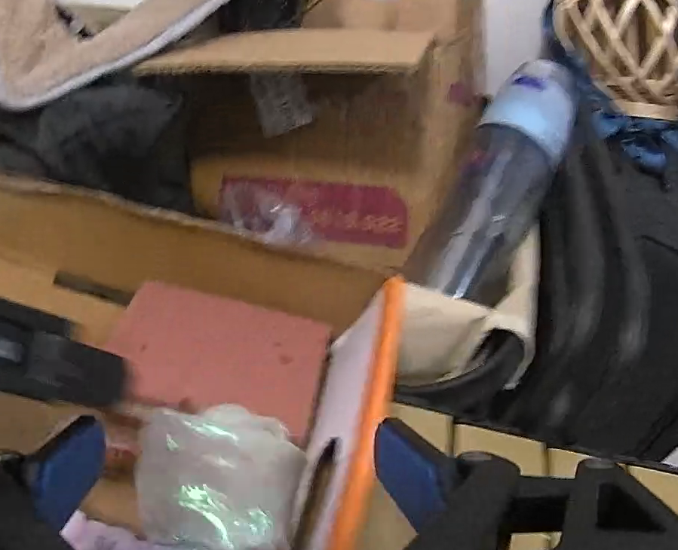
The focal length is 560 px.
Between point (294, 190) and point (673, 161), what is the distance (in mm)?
423

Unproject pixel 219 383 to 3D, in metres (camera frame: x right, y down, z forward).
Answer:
(-0.053, 0.048, 0.242)

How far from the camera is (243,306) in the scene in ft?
0.914

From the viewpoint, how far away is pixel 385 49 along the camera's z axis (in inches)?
13.31

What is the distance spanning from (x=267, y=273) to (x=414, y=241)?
16.9 cm

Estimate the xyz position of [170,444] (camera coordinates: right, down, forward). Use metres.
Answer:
(-0.059, 0.061, 0.188)

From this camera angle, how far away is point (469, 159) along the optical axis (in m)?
0.408

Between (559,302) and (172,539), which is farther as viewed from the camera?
(559,302)

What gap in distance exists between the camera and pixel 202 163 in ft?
1.486

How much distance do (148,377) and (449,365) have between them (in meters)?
0.181

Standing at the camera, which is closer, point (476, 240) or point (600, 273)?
point (600, 273)

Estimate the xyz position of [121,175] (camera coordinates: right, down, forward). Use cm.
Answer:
(-13.3, -6.3, 32.4)

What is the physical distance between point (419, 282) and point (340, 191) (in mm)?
95

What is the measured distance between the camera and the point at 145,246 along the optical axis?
0.925 ft

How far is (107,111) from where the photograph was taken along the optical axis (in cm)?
31.0

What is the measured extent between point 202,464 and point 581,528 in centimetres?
14.6

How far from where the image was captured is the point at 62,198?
274 millimetres

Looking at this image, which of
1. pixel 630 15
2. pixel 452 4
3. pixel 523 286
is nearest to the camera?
pixel 523 286

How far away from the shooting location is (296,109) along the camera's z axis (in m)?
0.422

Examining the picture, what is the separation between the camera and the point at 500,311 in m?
0.340

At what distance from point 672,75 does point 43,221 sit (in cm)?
61.8

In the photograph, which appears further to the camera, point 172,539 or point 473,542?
point 172,539

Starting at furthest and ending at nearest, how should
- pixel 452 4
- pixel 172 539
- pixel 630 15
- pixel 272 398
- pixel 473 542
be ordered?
pixel 452 4 > pixel 630 15 > pixel 272 398 > pixel 172 539 > pixel 473 542
